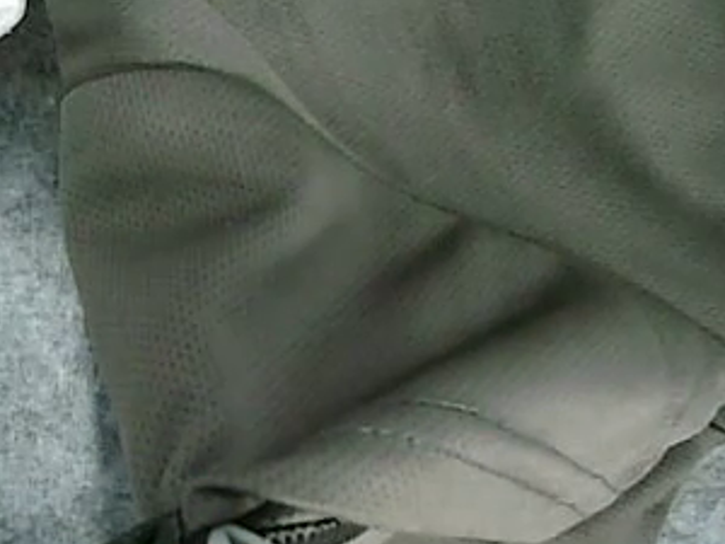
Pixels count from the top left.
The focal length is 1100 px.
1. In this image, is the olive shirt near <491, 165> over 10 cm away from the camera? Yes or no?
yes
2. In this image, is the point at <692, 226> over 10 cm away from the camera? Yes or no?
yes
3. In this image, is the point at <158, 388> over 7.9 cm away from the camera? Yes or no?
yes
